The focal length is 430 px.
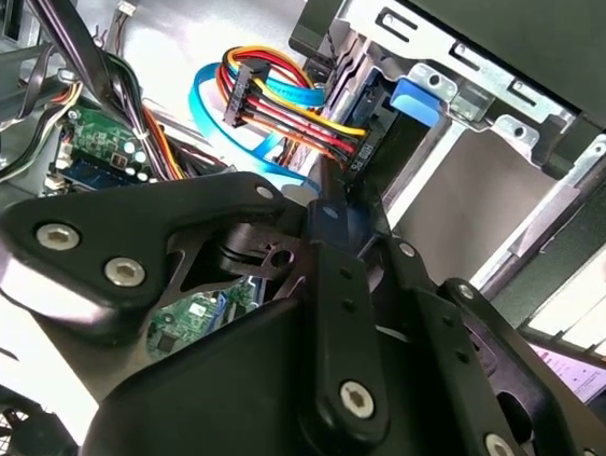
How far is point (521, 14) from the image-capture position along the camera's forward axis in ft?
0.375

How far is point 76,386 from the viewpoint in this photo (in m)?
0.067

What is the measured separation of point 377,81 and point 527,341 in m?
0.336

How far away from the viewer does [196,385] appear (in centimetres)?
6.7

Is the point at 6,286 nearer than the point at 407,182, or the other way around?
the point at 6,286

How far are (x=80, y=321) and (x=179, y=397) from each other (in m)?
0.021

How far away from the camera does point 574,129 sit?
0.436ft

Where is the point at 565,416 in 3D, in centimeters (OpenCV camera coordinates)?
(5.5, 4.0, 8.8)

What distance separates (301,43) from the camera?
124 mm

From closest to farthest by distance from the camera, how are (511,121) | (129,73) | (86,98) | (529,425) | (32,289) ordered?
(32,289) < (529,425) < (511,121) < (129,73) < (86,98)

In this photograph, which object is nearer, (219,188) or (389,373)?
(389,373)

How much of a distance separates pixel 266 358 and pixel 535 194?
0.150 m

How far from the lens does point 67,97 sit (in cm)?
27.1

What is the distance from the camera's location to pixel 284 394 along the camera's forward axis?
0.237ft

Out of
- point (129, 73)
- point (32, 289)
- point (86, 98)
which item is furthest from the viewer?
point (86, 98)

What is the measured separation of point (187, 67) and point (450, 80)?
8.35 inches

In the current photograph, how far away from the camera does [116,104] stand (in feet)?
0.764

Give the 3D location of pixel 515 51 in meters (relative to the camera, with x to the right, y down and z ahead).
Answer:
(0.061, -0.051, 0.119)

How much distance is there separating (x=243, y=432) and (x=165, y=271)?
0.031m

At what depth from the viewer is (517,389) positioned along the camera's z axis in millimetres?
100

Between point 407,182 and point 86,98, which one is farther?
point 86,98

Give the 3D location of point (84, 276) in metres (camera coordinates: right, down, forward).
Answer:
(-0.035, 0.008, 0.069)

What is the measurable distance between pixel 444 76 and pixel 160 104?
0.230 metres
